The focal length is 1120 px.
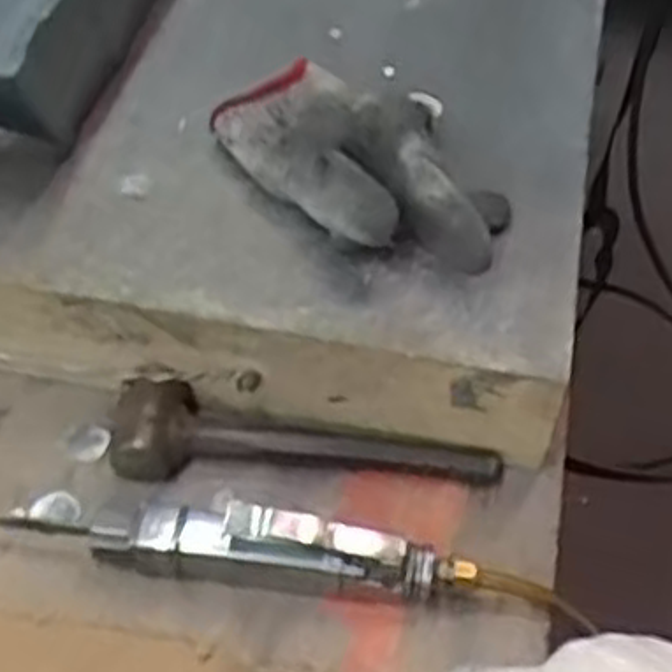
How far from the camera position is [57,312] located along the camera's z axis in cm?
55.7

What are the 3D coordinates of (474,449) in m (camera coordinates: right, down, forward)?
(0.069, 0.057, 0.558)

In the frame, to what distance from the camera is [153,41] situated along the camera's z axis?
2.284 ft

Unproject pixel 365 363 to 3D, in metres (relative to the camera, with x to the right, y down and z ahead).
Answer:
(0.014, 0.013, 0.528)

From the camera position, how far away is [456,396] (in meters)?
0.527

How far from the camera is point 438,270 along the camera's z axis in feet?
1.802

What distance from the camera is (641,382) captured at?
123.5cm

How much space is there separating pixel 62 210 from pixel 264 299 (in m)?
0.128

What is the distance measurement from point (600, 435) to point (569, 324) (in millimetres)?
842

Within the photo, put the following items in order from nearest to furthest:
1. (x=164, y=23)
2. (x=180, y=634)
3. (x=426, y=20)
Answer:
(x=180, y=634), (x=164, y=23), (x=426, y=20)

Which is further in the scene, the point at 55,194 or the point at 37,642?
the point at 55,194

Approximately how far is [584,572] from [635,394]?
34.3cm

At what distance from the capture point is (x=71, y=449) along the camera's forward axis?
1.876ft

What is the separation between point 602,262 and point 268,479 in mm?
536

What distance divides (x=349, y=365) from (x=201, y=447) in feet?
0.286

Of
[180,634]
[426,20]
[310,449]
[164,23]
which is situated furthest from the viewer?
[426,20]

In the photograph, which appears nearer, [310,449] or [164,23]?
[310,449]

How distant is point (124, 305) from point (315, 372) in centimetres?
9.8

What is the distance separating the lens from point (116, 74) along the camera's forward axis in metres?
0.657

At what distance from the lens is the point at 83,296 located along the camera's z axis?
1.782 ft

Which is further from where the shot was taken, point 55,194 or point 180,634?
point 55,194

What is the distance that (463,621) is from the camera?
0.507 m

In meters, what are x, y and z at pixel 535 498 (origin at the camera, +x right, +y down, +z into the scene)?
(0.101, 0.082, 0.562)
